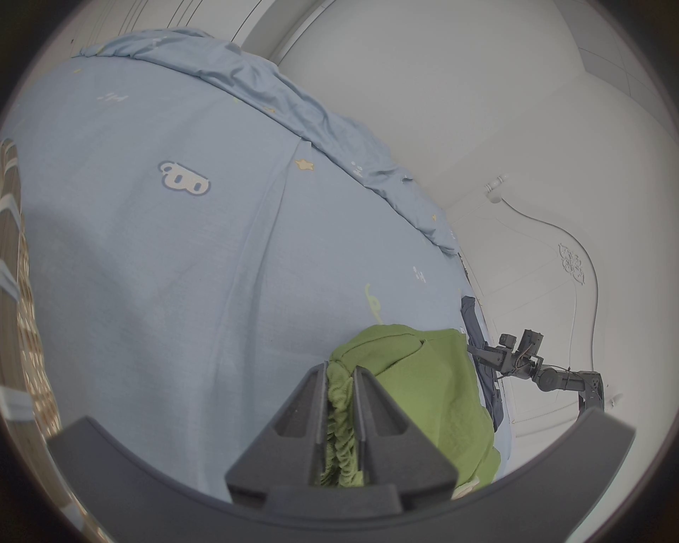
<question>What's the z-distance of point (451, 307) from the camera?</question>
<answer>43.5 centimeters</answer>
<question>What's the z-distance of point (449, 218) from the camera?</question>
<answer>116.7 centimeters</answer>
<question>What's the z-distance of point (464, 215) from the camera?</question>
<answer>106.6 centimeters</answer>
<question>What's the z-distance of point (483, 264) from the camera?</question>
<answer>88.9 centimeters</answer>
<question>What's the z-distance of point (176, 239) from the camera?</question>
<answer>9.9 centimeters</answer>
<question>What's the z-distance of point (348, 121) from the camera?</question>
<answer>49.7 centimeters</answer>
